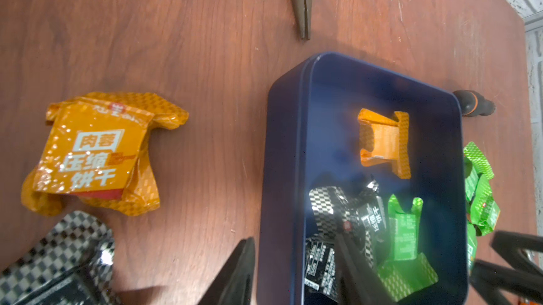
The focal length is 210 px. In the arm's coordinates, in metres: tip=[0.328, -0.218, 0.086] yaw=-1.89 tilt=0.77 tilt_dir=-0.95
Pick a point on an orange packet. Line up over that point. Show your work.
Orange packet: at (94, 153)
Going straight down, the gripper lands at: (248, 207)
Offset right in the image ≈ -0.084 m
Offset up in the image ≈ 0.038 m
Image right, in the arm's axes = (cos(yaw), sin(yaw)) = (cos(-1.89), sin(-1.89)) = (-0.314, -0.949)
Image up, in the arm's axes = (-sin(yaw), cos(yaw)) = (0.949, -0.314)
Move = offset right * image right + offset up * image up = -0.084 * (-0.314, -0.949) + 0.038 * (0.949, -0.314) = (0.062, 0.068) m
Goal = tip + move = (0.328, -0.218) + (0.062, 0.068) = (0.390, -0.150) m
Distance to move = sqrt(0.062^2 + 0.068^2) = 0.092 m
Lined up before moving (within 0.02 m)? 0.092 >= 0.02, so no
